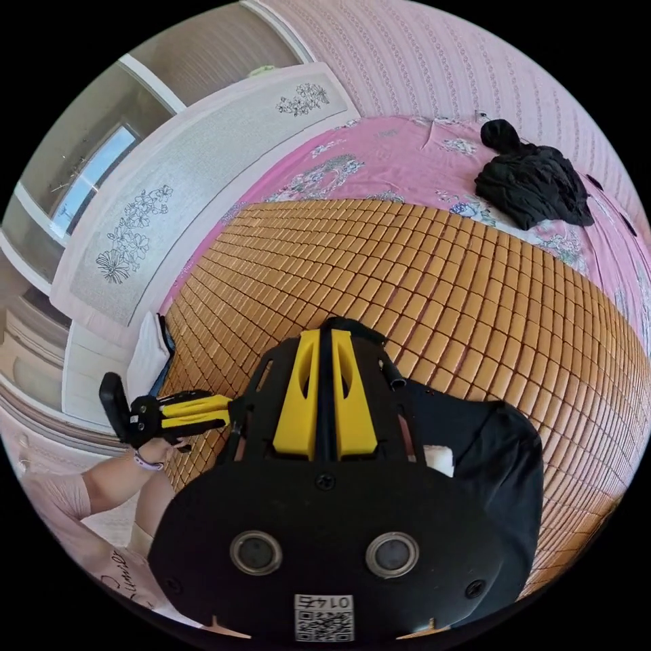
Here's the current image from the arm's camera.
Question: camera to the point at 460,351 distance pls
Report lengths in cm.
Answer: ~19cm

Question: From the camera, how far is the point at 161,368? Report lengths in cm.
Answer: ~37cm

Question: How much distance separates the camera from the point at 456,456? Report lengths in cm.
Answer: ~15cm

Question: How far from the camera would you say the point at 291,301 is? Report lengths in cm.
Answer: ~31cm

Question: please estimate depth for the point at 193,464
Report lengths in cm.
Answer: ~27cm

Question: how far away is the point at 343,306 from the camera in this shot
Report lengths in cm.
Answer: ~27cm

